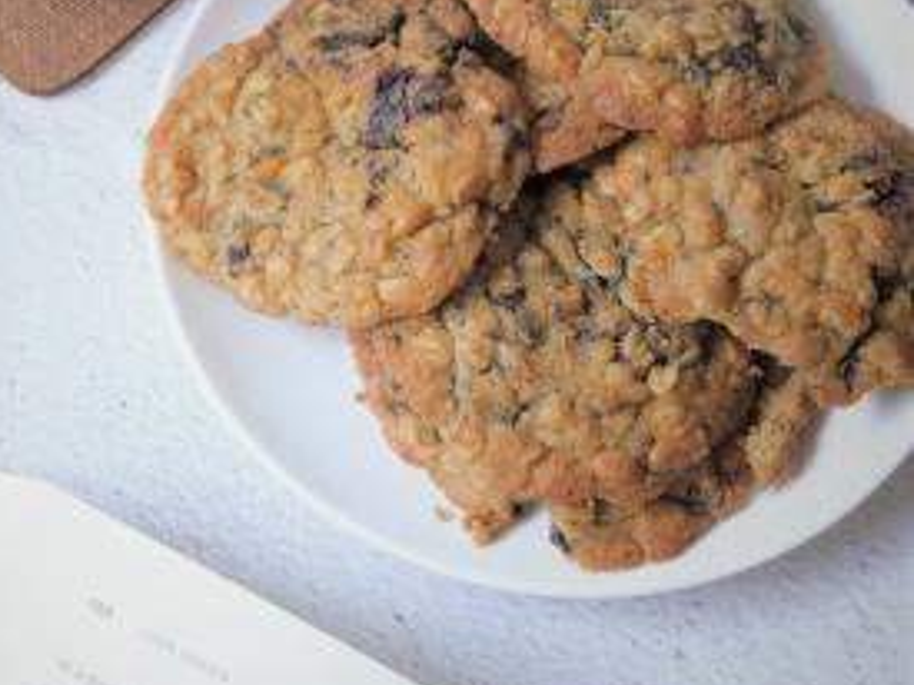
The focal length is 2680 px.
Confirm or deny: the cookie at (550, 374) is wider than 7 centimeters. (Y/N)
Y
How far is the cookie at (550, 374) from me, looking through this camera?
~60.7 centimeters
